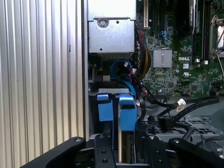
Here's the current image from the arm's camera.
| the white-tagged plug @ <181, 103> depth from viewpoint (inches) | 8.4 |
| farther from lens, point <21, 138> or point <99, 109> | point <21, 138> |
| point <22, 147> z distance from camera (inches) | 14.4 |
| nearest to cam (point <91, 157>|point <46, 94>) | point <91, 157> |
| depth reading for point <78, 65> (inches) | 14.1 |
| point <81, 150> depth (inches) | 4.0 |
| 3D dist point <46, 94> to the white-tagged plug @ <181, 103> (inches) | 12.4 |
